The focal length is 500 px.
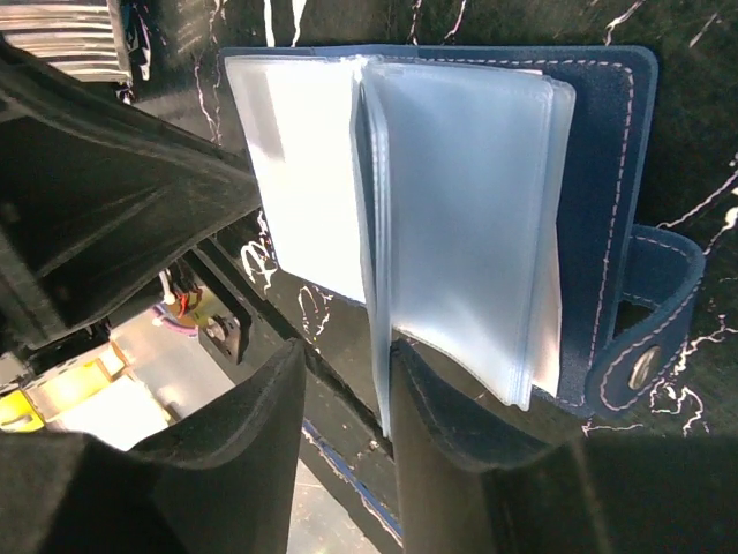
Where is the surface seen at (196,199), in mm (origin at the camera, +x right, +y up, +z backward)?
(-57, 26, -162)

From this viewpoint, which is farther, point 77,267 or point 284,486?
point 77,267

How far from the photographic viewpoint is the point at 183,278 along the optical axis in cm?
36.6

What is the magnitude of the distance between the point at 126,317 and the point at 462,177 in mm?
316

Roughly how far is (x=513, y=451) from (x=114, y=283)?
0.432 feet

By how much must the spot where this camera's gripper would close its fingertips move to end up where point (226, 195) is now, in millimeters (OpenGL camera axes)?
(-41, 48, -20)

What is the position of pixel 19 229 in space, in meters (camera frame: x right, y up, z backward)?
(-0.091, 0.012, -0.126)

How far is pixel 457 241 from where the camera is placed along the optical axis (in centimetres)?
13.1

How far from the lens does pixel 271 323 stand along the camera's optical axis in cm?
31.0

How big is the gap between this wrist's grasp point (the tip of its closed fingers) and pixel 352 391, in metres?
0.14

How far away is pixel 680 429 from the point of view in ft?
0.47

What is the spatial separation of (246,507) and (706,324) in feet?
0.38

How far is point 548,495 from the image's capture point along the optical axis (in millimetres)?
34

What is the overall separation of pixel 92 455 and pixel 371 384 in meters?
0.23

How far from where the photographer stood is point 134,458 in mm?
38

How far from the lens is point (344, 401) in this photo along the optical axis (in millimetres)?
298

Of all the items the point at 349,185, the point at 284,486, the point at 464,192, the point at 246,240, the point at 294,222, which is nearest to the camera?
the point at 284,486

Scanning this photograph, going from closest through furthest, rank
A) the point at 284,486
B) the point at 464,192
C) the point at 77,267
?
the point at 284,486
the point at 464,192
the point at 77,267

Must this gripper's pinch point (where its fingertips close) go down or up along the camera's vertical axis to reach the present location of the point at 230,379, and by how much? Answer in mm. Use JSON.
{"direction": "down", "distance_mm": 66}

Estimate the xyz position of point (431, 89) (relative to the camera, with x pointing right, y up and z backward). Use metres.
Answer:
(0.015, 0.045, -0.121)

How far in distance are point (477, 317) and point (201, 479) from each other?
4.07 inches

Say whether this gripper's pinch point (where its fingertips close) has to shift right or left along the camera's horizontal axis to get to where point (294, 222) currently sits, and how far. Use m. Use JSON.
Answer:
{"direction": "left", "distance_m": 0.024}

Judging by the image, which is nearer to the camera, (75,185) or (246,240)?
(75,185)

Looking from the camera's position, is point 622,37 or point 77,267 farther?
point 77,267

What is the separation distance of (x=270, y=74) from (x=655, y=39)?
11.9cm

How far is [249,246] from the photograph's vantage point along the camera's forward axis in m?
0.27

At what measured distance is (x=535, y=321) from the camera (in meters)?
0.13
